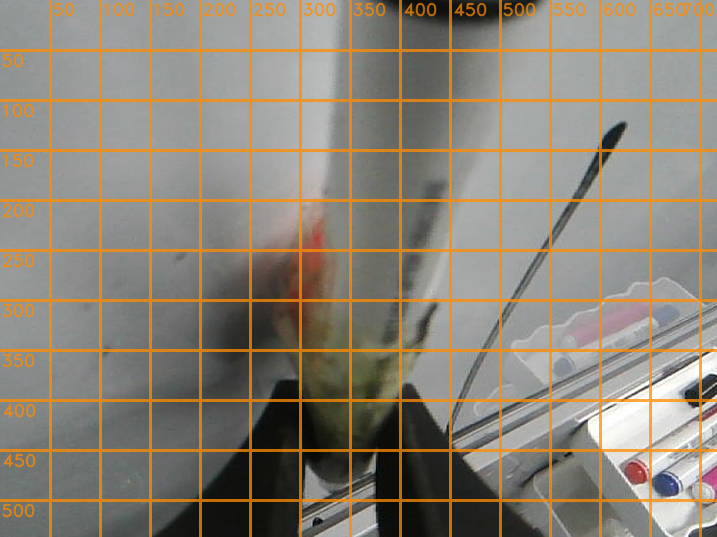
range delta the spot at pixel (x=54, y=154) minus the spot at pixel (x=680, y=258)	-6.4 inches.
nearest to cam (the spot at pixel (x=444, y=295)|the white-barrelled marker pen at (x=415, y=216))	The white-barrelled marker pen at (x=415, y=216).
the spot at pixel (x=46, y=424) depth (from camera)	4.0 inches.
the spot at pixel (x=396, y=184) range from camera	3.0 inches.
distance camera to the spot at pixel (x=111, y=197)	3.0 inches.
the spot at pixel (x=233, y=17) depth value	2.6 inches.
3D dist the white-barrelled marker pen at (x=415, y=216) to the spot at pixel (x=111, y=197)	1.5 inches.
